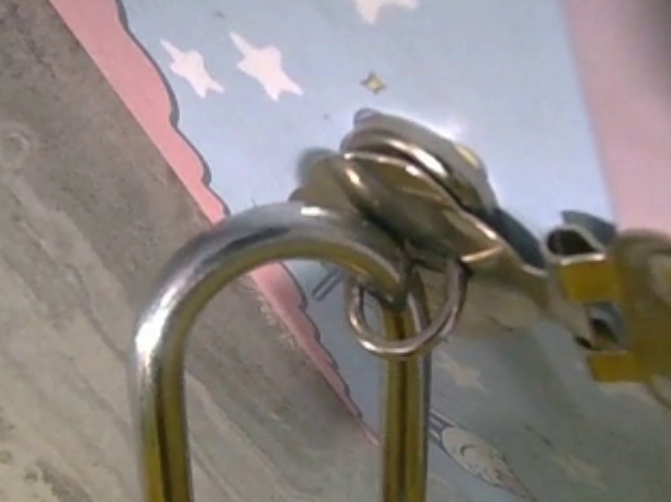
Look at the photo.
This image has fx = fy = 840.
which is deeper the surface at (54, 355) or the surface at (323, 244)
The surface at (54, 355).
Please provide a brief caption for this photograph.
Curved metal bar with linked metal rings
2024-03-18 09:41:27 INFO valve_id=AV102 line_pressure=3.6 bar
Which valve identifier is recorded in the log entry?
The recorded valve identifier is AV102.
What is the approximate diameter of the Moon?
Approximately 3,475 kilometres
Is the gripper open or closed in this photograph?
This cannot be determined, as no gripper fingers are clearly visible.
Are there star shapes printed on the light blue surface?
Yes, pale star shapes are printed on the light blue surface.
